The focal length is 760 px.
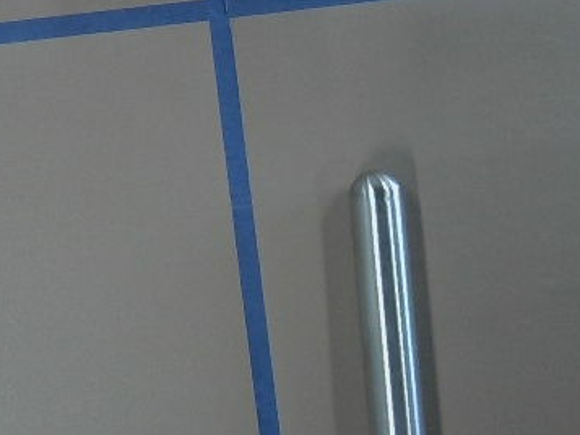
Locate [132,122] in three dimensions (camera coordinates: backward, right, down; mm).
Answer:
(-344, -73, -44)

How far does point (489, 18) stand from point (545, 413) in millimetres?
191

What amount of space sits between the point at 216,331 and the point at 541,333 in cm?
15.6

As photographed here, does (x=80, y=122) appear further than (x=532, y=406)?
No

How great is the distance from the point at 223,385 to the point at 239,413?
15 millimetres

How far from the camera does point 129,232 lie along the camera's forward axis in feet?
1.143

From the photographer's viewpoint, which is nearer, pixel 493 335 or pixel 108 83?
pixel 108 83

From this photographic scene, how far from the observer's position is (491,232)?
1.218 feet

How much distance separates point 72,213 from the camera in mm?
344

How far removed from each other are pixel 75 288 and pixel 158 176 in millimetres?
65

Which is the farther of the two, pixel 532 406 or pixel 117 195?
pixel 532 406

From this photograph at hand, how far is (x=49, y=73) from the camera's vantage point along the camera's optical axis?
13.28 inches

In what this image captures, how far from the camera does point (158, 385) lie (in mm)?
356

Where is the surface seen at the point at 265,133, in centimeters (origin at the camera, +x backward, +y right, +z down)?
(-35.3, -1.1, -3.9)

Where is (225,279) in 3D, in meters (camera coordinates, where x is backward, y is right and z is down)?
(-0.356, -0.031, 0.029)

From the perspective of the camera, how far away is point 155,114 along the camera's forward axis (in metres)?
0.346

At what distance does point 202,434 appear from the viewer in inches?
14.22

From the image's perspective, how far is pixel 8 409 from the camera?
34.8 centimetres

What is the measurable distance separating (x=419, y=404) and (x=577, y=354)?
0.082 meters

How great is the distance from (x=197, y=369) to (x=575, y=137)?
0.691 feet

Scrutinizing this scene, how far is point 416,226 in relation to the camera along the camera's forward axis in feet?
1.202
